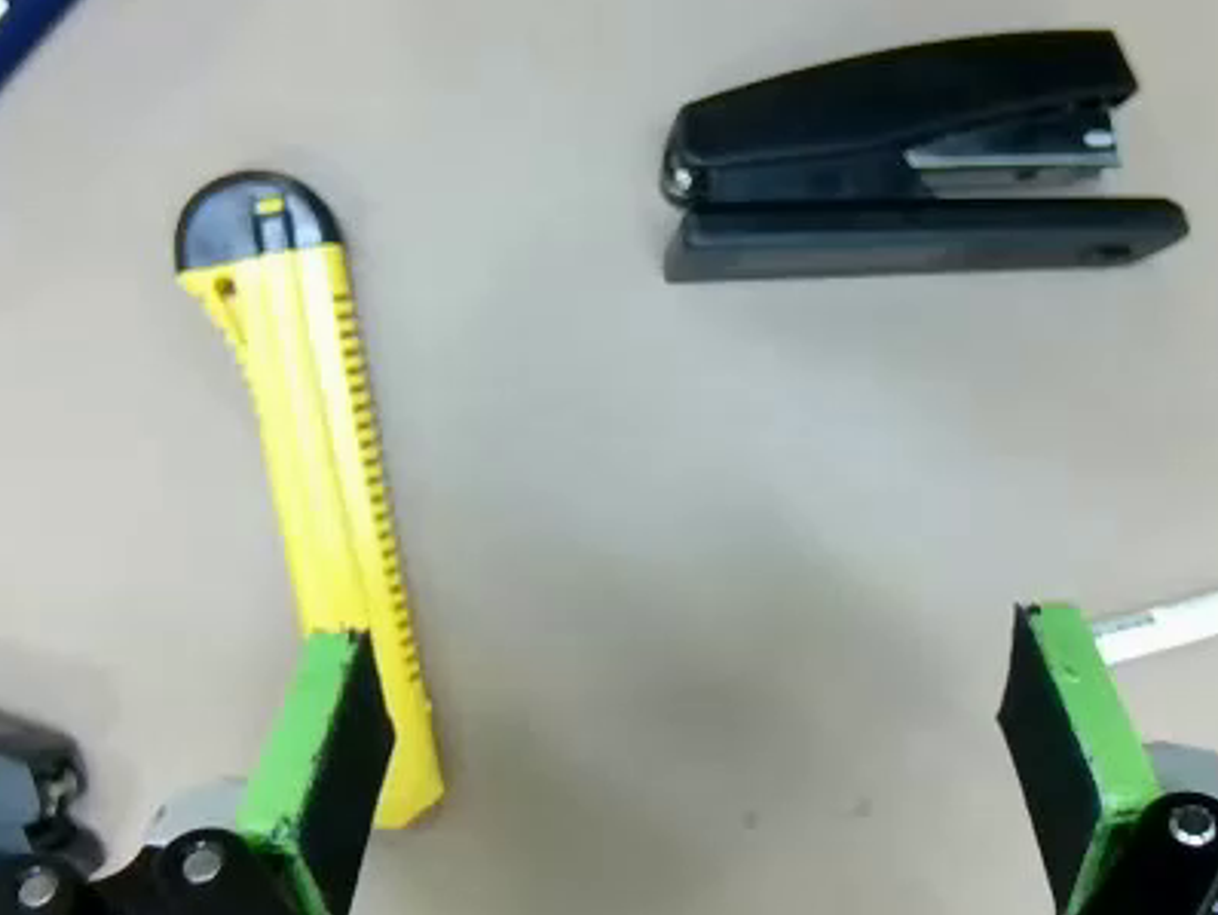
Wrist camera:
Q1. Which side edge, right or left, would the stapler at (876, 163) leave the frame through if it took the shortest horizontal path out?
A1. right

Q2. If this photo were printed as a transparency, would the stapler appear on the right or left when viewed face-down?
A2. left

